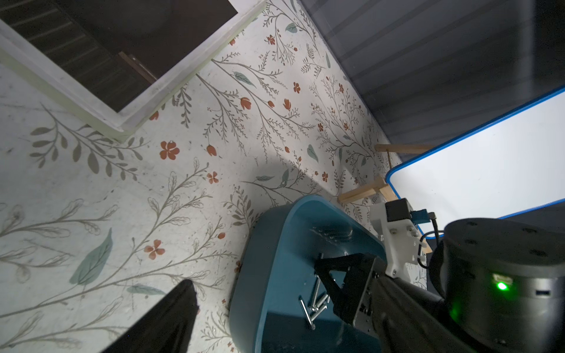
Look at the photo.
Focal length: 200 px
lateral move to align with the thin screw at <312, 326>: Right 0.040 m
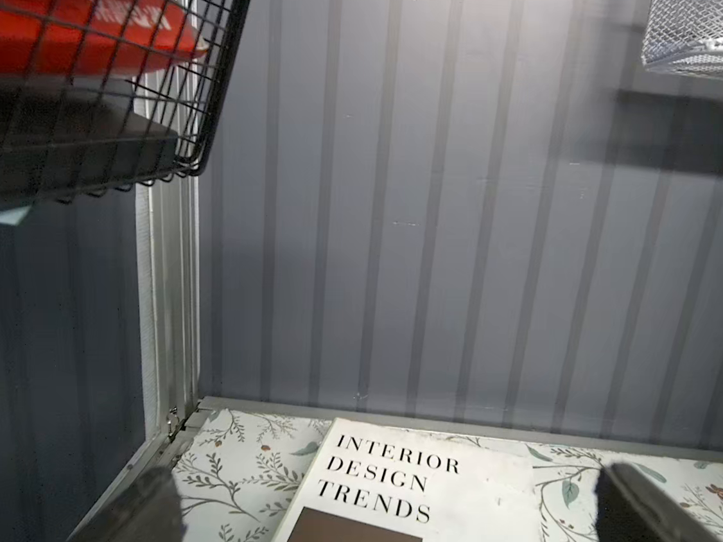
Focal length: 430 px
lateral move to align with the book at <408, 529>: Right 0.016 m
